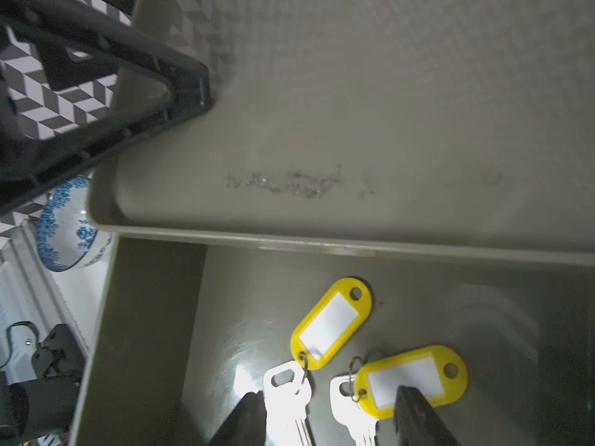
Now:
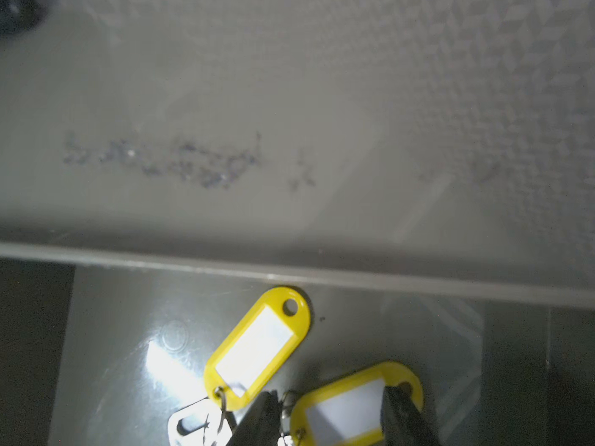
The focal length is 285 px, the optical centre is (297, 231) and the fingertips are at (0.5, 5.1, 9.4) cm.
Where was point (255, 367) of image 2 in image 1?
[328, 338]
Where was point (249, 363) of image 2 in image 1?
[324, 335]
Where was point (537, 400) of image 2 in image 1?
[577, 387]
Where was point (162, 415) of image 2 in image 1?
[259, 371]
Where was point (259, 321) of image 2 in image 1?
[332, 303]
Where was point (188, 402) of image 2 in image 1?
[278, 362]
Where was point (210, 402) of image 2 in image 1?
[295, 363]
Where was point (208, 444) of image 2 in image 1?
[294, 391]
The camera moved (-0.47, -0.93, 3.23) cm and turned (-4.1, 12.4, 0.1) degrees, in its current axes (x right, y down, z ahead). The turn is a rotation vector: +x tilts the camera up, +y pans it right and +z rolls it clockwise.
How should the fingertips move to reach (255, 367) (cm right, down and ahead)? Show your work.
In image 1: (328, 338)
Lens distortion: small
With the camera's turn undone = (328, 338) rotated by (4.1, -12.4, -0.1) degrees = (266, 315)
Parallax in y = 315 - 367 = -52 px
Pixels from centre = 315 - 231 = 84 px
Depth = (focal length × move down - pixels from centre × move ahead) / parallax = (285 × (-0.93) - 84 × 3.23) / (-52) = (-265.05 - 271.32) / (-52) = -536.37 / (-52) = 10.3 cm
Right of the camera ≈ -1.5 cm
Down from the camera ≈ 4.6 cm
From the fingertips = (right, down, depth) - fingertips = (-1.5, 4.6, 10.3) - (0.5, 5.1, 9.4) = (-2.0, -0.5, 0.9) cm
If I closed now, would that point be between the fingertips? maybe
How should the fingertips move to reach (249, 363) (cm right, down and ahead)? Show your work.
In image 1: (324, 335)
Lens distortion: small
With the camera's turn undone = (324, 335) rotated by (4.1, -12.4, -0.1) degrees = (262, 313)
Parallax in y = 313 - 363 = -50 px
Pixels from centre = 313 - 231 = 82 px
Depth = (focal length × move down - pixels from centre × move ahead) / parallax = (285 × (-0.93) - 82 × 3.23) / (-50) = (-265.05 - 264.86) / (-50) = -529.91 / (-50) = 10.6 cm
Right of the camera ≈ -1.8 cm
Down from the camera ≈ 4.6 cm
From the fingertips = (right, down, depth) - fingertips = (-1.8, 4.6, 10.6) - (0.5, 5.1, 9.4) = (-2.3, -0.5, 1.2) cm
If I closed now, would that point be between the fingertips? maybe
